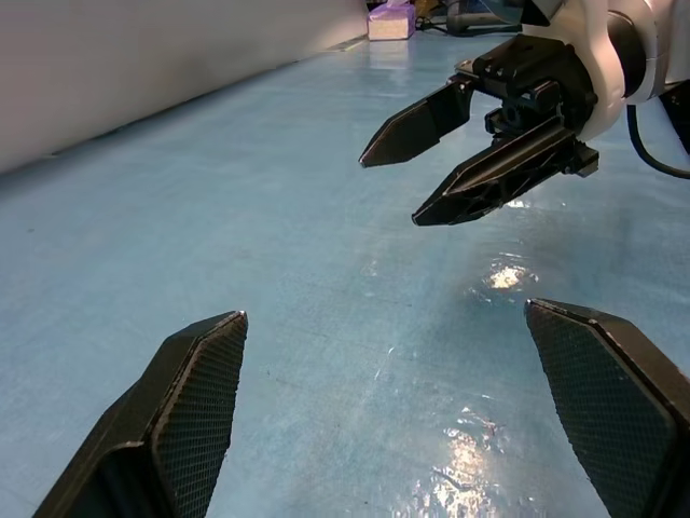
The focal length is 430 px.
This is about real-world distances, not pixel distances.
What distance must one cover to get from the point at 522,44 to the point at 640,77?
0.193ft

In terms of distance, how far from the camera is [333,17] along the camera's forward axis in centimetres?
86.6

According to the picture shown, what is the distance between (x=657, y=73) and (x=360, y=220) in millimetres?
189

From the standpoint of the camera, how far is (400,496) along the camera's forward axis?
0.160m

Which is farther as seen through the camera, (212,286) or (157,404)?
(212,286)

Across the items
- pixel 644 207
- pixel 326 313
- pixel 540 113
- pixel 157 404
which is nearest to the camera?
pixel 157 404

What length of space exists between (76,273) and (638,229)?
37.9 centimetres

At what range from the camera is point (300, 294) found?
0.256m

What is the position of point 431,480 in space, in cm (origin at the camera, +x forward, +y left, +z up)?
(16.4, -3.4, -8.4)

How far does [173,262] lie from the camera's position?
0.955 ft

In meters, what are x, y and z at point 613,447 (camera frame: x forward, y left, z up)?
(0.072, -0.046, -0.031)

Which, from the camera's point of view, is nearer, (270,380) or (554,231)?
(270,380)

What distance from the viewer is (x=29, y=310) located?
264 mm

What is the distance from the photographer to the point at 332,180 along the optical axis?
370mm

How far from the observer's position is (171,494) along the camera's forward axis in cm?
6.5

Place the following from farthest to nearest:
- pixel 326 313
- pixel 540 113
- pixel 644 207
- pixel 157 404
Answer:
pixel 644 207 > pixel 326 313 > pixel 540 113 > pixel 157 404

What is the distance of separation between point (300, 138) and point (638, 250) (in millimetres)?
332

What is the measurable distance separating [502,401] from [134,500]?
165mm

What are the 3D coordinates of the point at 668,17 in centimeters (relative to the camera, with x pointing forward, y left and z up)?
(19.1, -14.7, 11.2)

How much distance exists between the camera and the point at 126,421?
0.207ft

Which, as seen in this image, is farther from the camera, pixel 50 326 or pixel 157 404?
pixel 50 326

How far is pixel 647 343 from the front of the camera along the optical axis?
73 millimetres

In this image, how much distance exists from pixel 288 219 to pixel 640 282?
0.230 metres
